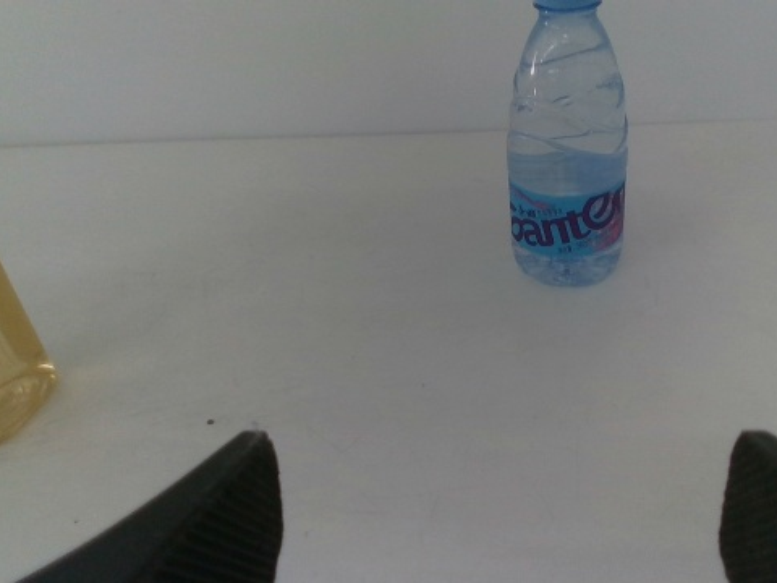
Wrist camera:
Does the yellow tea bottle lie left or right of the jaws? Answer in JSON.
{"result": "left"}
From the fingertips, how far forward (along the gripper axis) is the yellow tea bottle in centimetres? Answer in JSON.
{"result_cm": 20.9}
